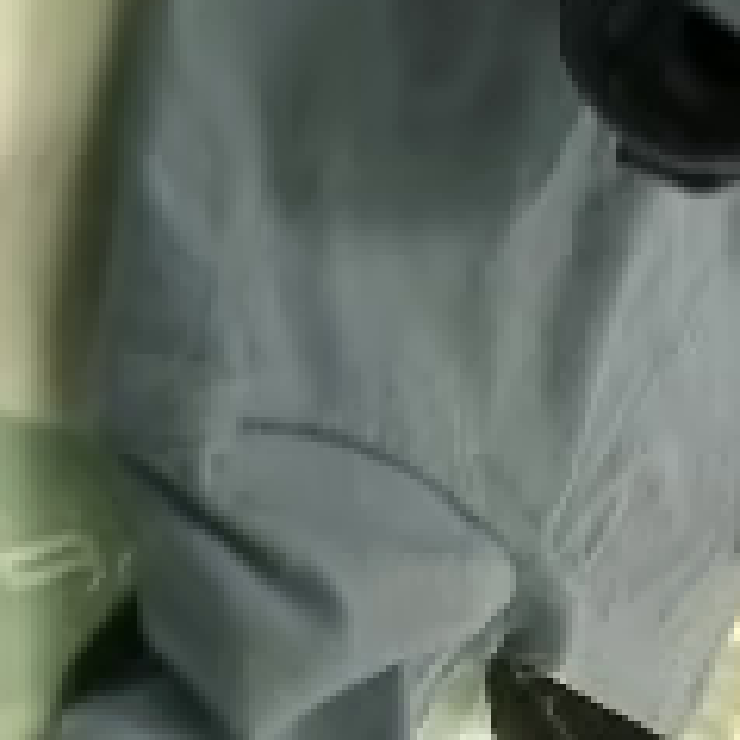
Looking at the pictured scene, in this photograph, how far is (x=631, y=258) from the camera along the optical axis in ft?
1.249

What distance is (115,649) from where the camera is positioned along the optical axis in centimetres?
25.4

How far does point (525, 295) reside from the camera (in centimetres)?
35.0

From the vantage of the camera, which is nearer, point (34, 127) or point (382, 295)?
point (34, 127)

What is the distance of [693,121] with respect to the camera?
0.239 m

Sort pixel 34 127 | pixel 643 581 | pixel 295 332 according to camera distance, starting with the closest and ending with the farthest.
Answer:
pixel 34 127, pixel 295 332, pixel 643 581

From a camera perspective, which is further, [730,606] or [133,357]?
[730,606]

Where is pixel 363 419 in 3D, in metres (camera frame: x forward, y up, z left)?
(0.304, -0.010, 0.001)

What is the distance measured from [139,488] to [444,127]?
3.59 inches

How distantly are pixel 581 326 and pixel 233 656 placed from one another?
155 millimetres

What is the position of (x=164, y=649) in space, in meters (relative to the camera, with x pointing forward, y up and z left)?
(0.263, -0.050, 0.037)

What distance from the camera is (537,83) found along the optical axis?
30.5cm

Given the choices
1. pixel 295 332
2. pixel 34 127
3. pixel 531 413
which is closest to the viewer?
pixel 34 127

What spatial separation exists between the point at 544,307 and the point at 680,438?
16.0 centimetres

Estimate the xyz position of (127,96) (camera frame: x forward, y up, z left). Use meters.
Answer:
(0.202, 0.037, 0.033)

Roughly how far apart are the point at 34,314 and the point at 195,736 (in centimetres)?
12.1

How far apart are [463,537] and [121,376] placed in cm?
13.7

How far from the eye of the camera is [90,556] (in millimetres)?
236

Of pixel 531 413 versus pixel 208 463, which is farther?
pixel 531 413

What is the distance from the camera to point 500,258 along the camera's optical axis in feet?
1.085

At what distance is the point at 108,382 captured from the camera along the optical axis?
0.221 metres

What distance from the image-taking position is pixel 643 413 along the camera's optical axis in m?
0.462

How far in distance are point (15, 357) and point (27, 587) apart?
42 mm
